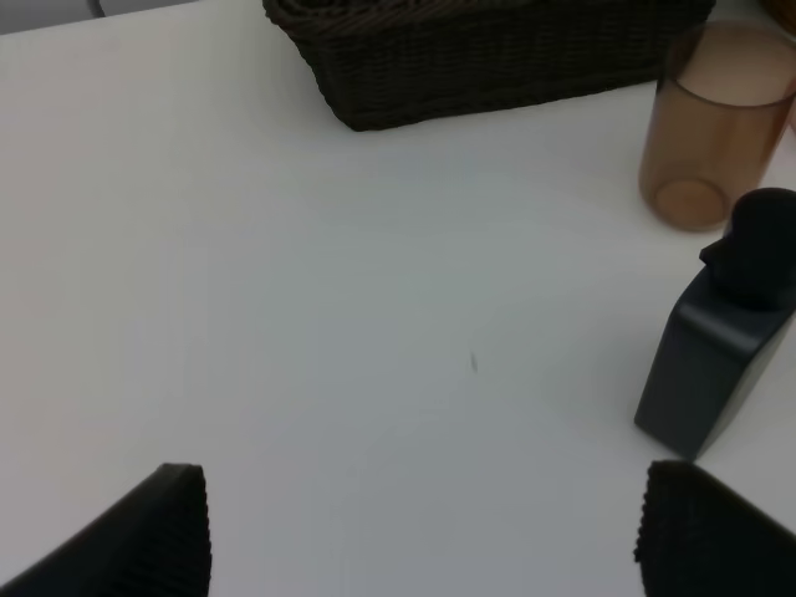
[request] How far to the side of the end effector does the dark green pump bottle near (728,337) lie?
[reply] About 11.5 centimetres to the right, I think.
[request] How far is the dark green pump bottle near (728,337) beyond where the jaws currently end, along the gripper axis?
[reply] The dark green pump bottle near (728,337) is 14.8 centimetres ahead.
